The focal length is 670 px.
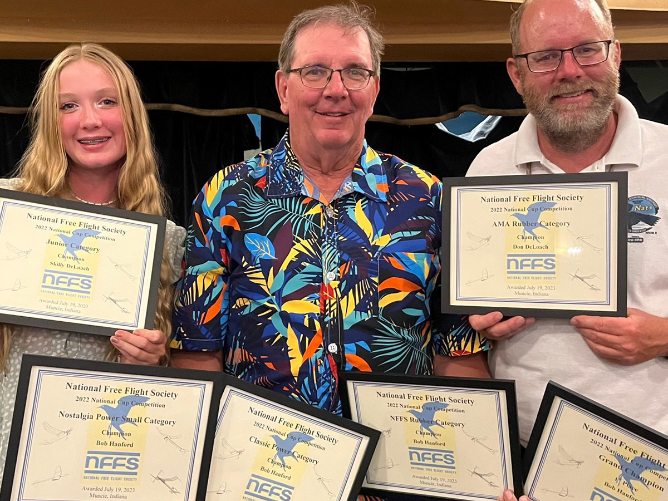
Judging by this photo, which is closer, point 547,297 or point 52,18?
point 547,297

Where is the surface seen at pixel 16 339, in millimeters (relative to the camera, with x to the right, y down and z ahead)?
(-755, 211, 1599)

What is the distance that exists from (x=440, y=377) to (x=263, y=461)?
41 centimetres

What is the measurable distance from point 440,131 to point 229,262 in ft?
10.1

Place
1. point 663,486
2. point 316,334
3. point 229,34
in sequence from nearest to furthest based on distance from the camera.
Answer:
point 663,486
point 316,334
point 229,34

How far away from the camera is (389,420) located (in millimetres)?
1465

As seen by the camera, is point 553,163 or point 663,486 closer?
point 663,486

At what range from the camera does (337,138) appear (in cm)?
156

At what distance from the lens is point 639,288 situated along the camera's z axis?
1554 mm

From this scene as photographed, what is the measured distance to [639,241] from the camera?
5.07 ft

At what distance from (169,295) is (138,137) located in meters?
0.42

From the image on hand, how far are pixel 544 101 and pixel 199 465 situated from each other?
3.78 feet

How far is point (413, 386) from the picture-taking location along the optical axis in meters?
1.44

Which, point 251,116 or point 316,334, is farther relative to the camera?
point 251,116

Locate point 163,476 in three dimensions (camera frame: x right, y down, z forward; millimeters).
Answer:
(-348, 463, 1376)

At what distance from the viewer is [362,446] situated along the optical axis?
1.41 metres

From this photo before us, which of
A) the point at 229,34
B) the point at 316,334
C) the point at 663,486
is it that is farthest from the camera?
the point at 229,34

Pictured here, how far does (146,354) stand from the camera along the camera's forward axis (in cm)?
150

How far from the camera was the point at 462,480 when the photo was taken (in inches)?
57.9

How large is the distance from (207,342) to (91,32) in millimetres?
2869

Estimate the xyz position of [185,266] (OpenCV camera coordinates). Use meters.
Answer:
(-0.36, 0.04, 1.61)

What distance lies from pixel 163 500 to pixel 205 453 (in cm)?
13

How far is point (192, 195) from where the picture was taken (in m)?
4.45
